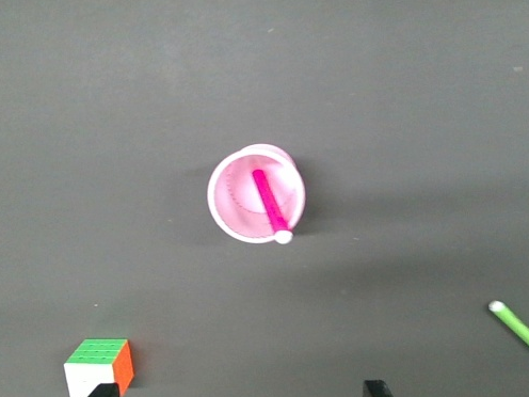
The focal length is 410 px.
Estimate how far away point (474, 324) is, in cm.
53.4
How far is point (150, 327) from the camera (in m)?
0.553
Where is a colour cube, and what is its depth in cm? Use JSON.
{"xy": [101, 360], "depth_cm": 51.5}
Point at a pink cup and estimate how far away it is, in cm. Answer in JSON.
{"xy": [239, 200], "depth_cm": 48.6}
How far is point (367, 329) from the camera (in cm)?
54.2
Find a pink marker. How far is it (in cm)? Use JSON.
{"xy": [279, 225], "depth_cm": 39.1}
